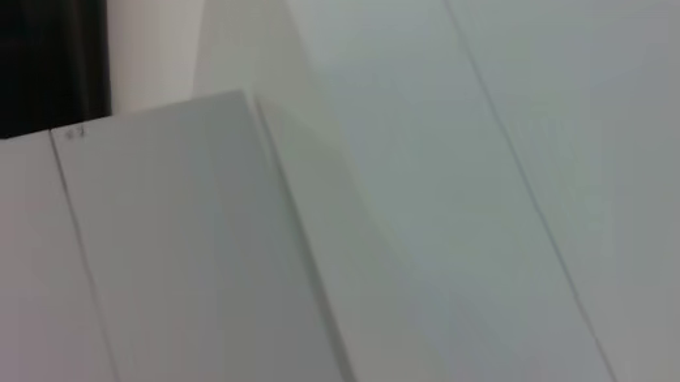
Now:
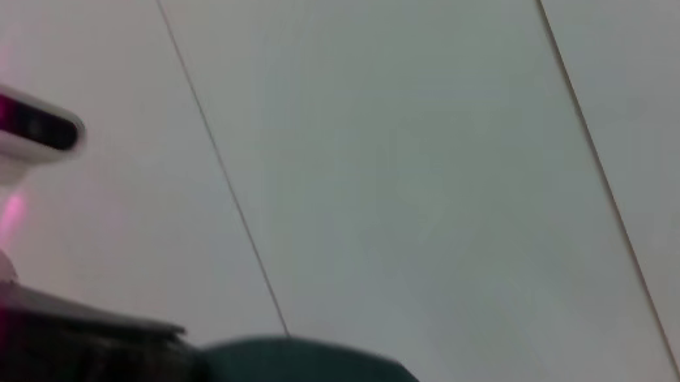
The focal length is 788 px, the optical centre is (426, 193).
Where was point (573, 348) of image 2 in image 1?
out of view
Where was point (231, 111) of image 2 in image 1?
[607, 266]
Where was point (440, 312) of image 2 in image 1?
out of view
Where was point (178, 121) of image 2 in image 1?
[549, 272]
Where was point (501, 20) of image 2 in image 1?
out of view
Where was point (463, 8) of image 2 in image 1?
out of view
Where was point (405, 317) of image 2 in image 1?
out of view
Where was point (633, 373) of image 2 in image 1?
out of view
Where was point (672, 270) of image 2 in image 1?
out of view
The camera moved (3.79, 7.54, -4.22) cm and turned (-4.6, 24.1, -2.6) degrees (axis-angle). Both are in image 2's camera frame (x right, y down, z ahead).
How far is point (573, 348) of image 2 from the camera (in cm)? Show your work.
Match in image 1: out of view, so can't triangulate
Depth ≈ 49.7 cm
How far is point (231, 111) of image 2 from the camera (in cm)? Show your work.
Match in image 1: (607, 266)
Lens distortion: small
Corrected for the turn = (607, 266) rotated by (4.6, -24.1, 2.6) degrees = (268, 202)
Parallax in y = 202 − 111 = 91 px
Pixels from centre = 202 − 193 = 9 px
Depth = (focal length × move down − pixels from centre × move ahead) ÷ parallax = (788 × 7.54 − 9 × (-4.22)) ÷ 91 = (5941.52 − (-37.98)) ÷ 91 = 5979.5 ÷ 91 = 65.7 cm
